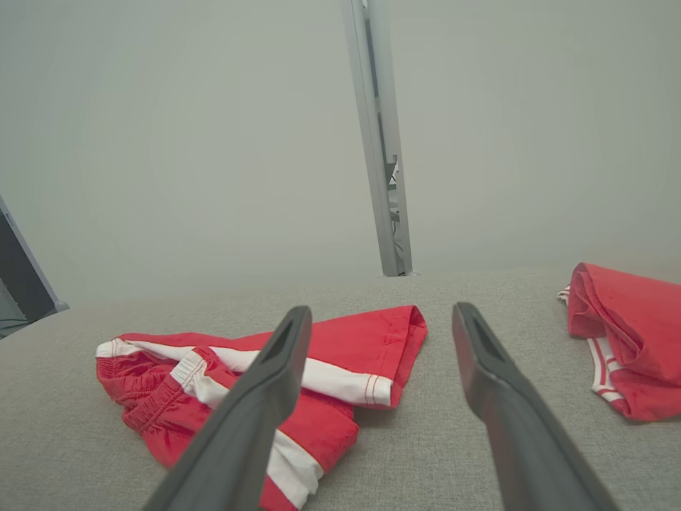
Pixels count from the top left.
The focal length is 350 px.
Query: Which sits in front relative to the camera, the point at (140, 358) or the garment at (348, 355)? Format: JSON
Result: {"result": "garment at (348, 355)"}
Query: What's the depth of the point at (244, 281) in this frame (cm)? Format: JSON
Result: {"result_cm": 90.7}
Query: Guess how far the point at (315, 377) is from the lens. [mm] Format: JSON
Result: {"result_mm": 242}
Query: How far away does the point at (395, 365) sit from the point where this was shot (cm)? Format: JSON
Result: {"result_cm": 26.5}
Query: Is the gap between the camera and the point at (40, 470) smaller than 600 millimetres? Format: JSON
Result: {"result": true}
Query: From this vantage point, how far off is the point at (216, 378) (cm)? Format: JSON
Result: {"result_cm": 24.3}
